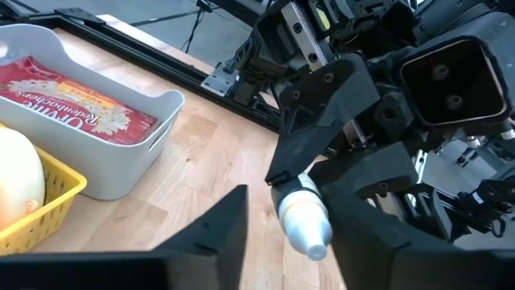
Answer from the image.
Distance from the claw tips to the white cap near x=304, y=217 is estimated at 2.5 centimetres.
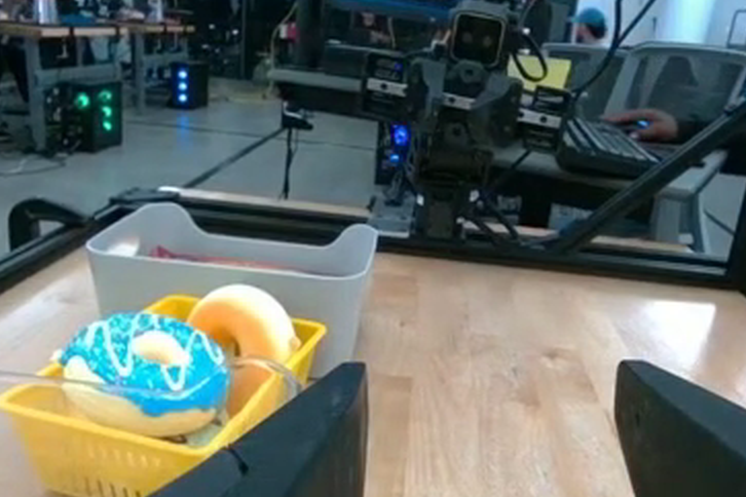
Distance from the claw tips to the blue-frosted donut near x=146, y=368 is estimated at 26.8 centimetres.
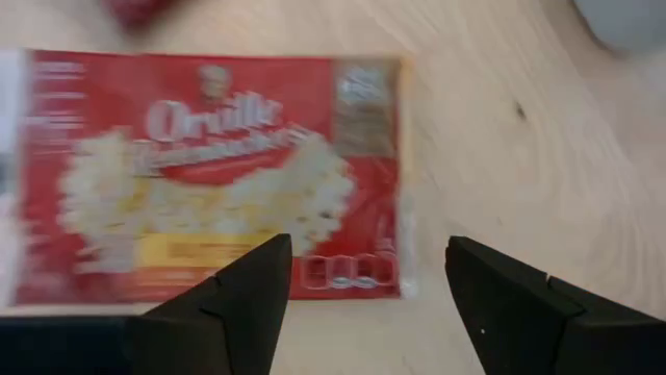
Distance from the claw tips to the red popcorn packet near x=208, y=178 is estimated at 6.8 centimetres.
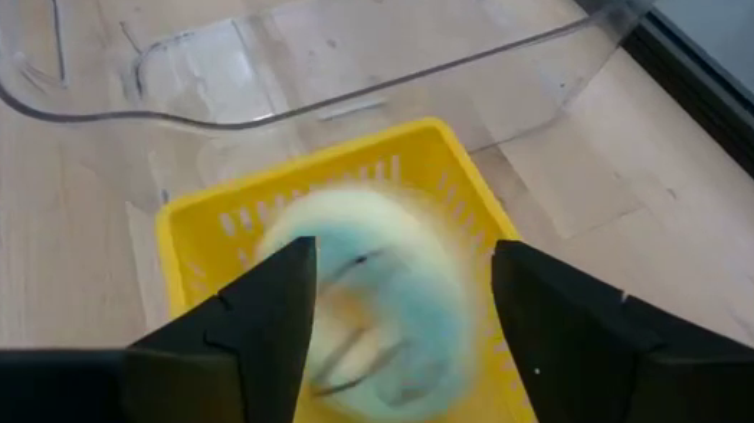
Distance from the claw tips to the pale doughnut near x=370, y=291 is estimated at 3.6 centimetres.
